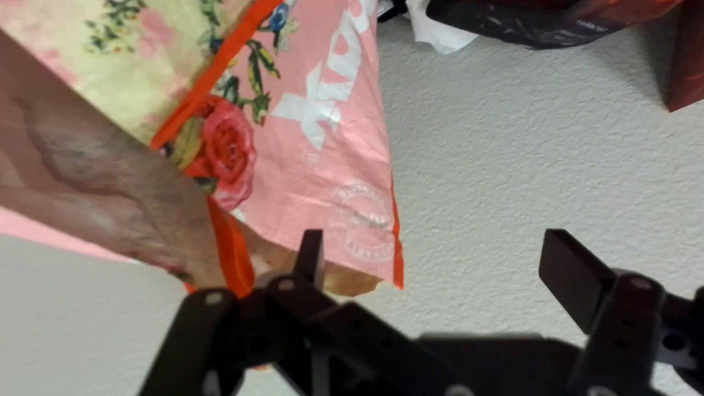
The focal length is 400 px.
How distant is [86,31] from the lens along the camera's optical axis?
0.487 feet

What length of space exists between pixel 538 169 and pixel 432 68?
18.5 cm

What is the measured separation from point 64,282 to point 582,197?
65.3 centimetres

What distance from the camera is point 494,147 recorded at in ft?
1.623

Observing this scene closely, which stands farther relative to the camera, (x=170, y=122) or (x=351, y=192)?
(x=351, y=192)

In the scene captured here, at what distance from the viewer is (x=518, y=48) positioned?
51.8 cm

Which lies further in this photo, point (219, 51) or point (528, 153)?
point (528, 153)

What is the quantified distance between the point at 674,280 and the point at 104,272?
0.677 meters

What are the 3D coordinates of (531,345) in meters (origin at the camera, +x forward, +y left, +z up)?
(0.093, -0.041, -0.034)

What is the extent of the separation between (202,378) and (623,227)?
503mm

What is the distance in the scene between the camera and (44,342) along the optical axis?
0.509 m

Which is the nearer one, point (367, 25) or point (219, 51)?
point (219, 51)

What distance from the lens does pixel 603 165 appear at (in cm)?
47.3

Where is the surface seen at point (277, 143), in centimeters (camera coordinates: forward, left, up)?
(24.5, 4.7, 3.4)

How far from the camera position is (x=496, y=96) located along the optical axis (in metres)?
0.508

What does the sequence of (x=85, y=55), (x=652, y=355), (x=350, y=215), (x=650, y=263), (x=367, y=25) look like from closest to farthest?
(x=652, y=355)
(x=85, y=55)
(x=350, y=215)
(x=367, y=25)
(x=650, y=263)

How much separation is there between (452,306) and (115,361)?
1.351 feet

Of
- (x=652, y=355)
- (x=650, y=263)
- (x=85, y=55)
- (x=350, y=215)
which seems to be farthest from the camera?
(x=650, y=263)

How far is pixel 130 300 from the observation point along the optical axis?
20.05 inches

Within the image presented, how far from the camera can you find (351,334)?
0.087 metres

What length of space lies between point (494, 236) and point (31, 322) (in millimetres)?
591

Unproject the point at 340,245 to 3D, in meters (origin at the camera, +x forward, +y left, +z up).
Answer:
(0.259, 0.009, -0.029)

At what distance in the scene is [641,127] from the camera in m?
0.477
